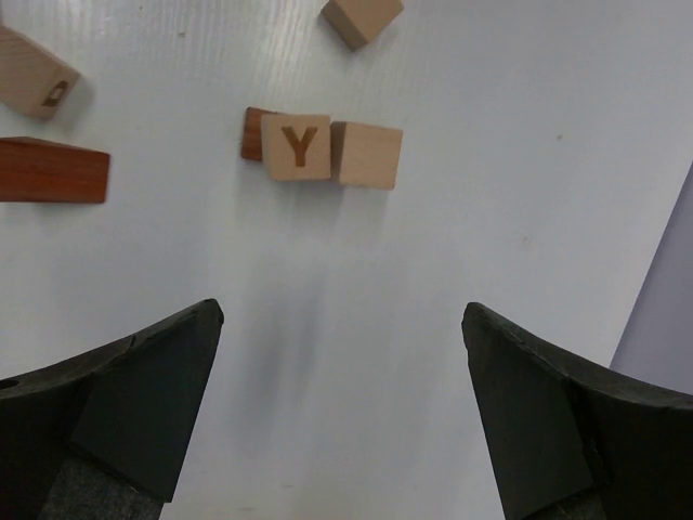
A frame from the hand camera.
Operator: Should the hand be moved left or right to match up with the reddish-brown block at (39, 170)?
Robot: Left
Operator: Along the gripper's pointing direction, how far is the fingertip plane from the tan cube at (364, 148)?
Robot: 9.2 cm
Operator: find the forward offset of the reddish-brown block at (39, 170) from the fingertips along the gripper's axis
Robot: 8.7 cm
